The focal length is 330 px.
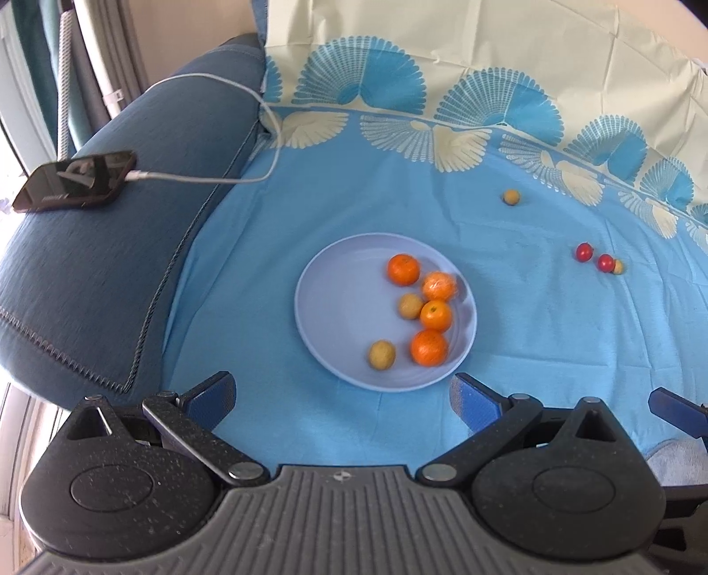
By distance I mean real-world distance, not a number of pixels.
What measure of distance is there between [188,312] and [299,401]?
168mm

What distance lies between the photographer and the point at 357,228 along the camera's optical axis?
1.427 ft

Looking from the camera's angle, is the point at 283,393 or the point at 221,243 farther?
the point at 221,243

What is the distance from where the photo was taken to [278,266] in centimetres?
39.5

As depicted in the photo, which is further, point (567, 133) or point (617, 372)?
point (567, 133)

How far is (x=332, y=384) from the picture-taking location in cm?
32.0

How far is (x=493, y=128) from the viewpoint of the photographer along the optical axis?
1.772 feet

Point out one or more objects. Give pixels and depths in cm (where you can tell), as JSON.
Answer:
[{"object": "white charging cable", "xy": [213, 178]}, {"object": "lone tan fruit", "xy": [511, 197], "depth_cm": 47.1}, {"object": "dark phone", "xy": [76, 180], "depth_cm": 24.0}, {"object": "pale blue plate", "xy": [327, 282], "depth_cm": 37.4}]

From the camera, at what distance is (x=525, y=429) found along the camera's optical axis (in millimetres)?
73

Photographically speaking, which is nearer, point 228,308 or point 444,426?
point 444,426

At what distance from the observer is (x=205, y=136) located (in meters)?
0.383

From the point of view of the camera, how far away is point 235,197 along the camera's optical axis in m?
0.447

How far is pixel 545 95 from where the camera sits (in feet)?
1.622

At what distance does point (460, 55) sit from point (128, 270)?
0.646m

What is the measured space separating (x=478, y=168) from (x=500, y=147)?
3.61 inches

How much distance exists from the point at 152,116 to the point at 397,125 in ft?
1.452

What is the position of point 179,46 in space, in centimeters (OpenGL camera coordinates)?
(-46.7, 70.4, -64.1)

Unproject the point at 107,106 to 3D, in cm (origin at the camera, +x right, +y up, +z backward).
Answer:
(-59.9, 47.7, -56.3)
